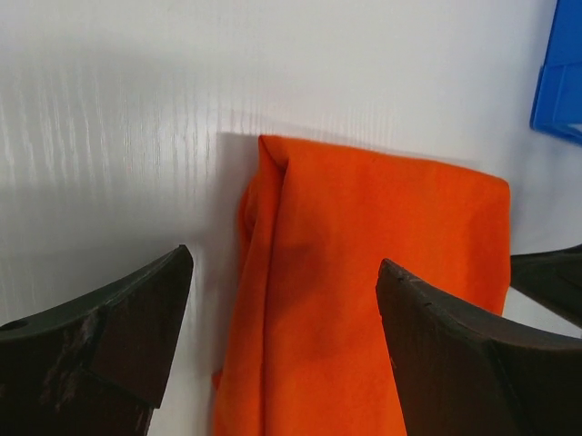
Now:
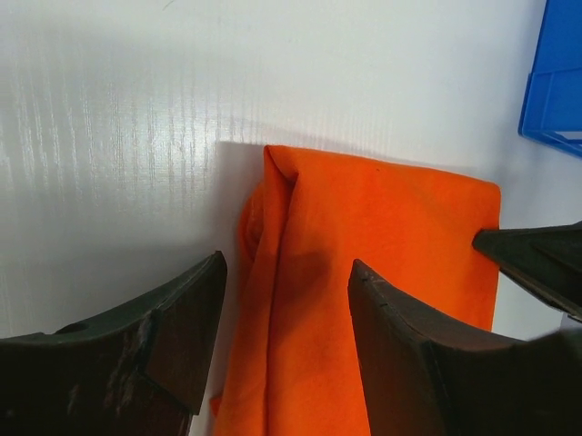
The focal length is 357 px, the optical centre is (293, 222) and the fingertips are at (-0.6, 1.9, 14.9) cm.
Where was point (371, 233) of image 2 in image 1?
[368, 221]
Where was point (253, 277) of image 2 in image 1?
[249, 260]
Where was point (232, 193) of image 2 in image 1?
[232, 179]
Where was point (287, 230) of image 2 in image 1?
[279, 216]
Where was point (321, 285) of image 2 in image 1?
[316, 271]
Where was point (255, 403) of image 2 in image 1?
[252, 379]
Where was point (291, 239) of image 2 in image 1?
[283, 224]
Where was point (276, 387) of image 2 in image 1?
[273, 365]
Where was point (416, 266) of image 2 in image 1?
[416, 256]
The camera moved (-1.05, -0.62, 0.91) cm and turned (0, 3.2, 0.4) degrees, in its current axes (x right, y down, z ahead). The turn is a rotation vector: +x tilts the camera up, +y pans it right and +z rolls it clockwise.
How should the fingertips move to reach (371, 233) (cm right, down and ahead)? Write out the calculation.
Match in image 1: (368, 221)
Lens distortion: small
With the camera's turn undone = (368, 221) rotated by (0, -3.2, -0.4) degrees = (347, 221)
Shift in x = 347 - 371 = -24 px
Pixels from centre = 347 - 293 = 54 px
Depth = (focal length · move right - pixels from centre · move ahead) / shift = (357 · (-1.05) - 54 · 0.91) / (-24) = (-374.85 - 49.14) / (-24) = -423.99 / (-24) = 17.7 cm
Right of the camera = (x - centre x) · depth / focal length = (371 - 293) · 17.7 / 357 = 3.9 cm
Down from the camera = (y - centre y) · depth / focal length = (233 - 222) · 17.7 / 357 = 0.5 cm
Offset = (right, down, depth) - fingertips = (3.9, 0.5, 17.7) - (-0.6, 1.9, 14.9) = (4.5, -1.4, 2.8) cm
If I closed now, would that point be between the fingertips? no
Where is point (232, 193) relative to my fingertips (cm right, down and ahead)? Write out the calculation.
Match in image 1: (232, 179)
Lens distortion: small
With the camera's turn undone = (232, 179) rotated by (0, -3.2, -0.4) degrees = (211, 179)
Shift in x = 211 - 232 = -21 px
Pixels from centre = 211 - 293 = -82 px
Depth = (focal length · move right - pixels from centre · move ahead) / shift = (357 · (-1.05) - (-82) · 0.91) / (-21) = (-374.85 - (-74.62)) / (-21) = -300.23 / (-21) = 14.3 cm
Right of the camera = (x - centre x) · depth / focal length = (232 - 293) · 14.3 / 357 = -2.4 cm
Down from the camera = (y - centre y) · depth / focal length = (193 - 222) · 14.3 / 357 = -1.2 cm
Offset = (right, down, depth) - fingertips = (-2.4, -1.2, 14.3) - (-0.6, 1.9, 14.9) = (-1.8, -3.1, -0.6) cm
If I closed now, would that point be between the fingertips? no
